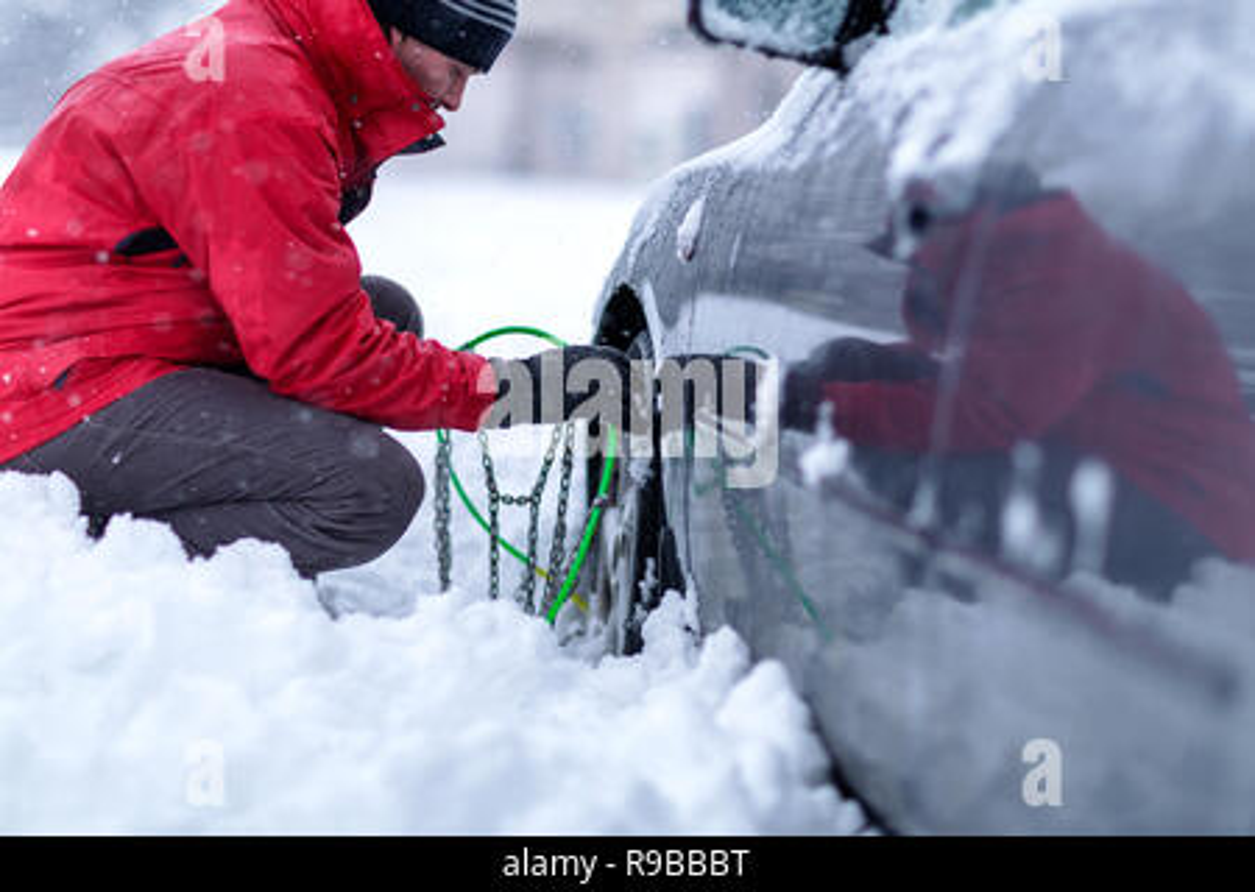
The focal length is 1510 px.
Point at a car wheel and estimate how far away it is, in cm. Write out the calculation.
Pixel: (631, 542)
Opposite edges: (626, 653), (645, 333)
Span in the image = √((645 − 626)² + (653 − 333)²) = 321 px
Real span ≈ 57.6 cm
Distance from the camera = focal length × real span ÷ span in the image = 1510 × 57.6 ÷ 321 = 271.0 cm
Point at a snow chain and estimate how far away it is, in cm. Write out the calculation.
Pixel: (528, 500)
Opposite edges: (483, 335), (550, 623)
Span in the image = √((550 − 483)² + (623 − 335)²) = 296 px
Real span ≈ 60.8 cm
Distance from the camera = focal length × real span ÷ span in the image = 1510 × 60.8 ÷ 296 = 310.2 cm
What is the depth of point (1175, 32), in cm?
168.0
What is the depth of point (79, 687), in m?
2.093
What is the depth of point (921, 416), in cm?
179.3
